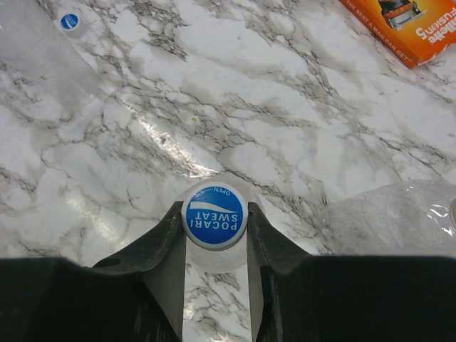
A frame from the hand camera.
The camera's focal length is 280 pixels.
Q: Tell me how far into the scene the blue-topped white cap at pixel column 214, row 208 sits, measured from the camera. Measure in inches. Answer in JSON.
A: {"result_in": 4.7}
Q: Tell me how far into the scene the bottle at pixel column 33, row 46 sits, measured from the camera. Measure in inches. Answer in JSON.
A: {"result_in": 10.2}
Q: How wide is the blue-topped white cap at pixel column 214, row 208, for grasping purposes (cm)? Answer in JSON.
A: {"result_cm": 2.9}
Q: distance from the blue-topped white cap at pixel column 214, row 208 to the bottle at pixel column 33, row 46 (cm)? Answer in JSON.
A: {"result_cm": 26.2}
